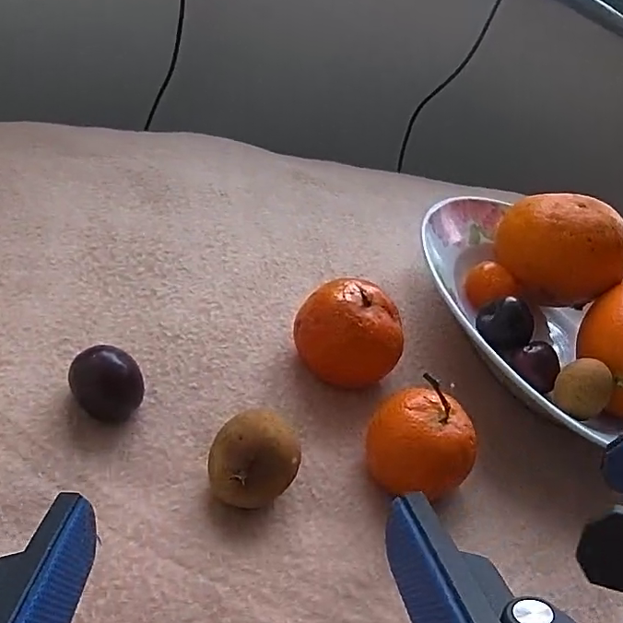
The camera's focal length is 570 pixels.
Moving leftward in the image from the dark plum, is the gripper heading away from or toward the brown longan?
Answer:
away from
In 'from the camera, the brown longan is on the ___ of the dark plum', which option is incorrect, left or right?
Answer:
left
